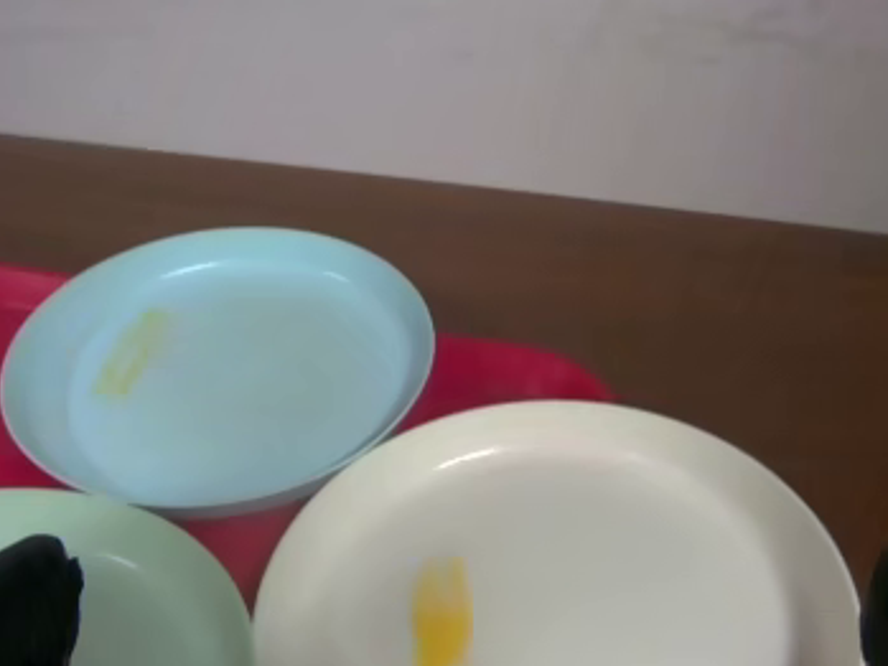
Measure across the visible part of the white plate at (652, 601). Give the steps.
True span ≈ 18.5 cm
Opposite edges: (268, 570), (846, 570)
Span in pixels = 846 - 268 = 578 px
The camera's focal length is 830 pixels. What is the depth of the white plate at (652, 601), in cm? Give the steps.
Depth = focal length * true span / span in pixels = 830 * 18.5 / 578 = 26.6 cm
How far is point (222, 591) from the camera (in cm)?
26.4
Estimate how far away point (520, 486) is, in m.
0.320
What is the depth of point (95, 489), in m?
0.315
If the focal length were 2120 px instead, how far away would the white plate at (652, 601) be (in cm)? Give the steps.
Depth = focal length * true span / span in pixels = 2120 * 18.5 / 578 = 67.9 cm
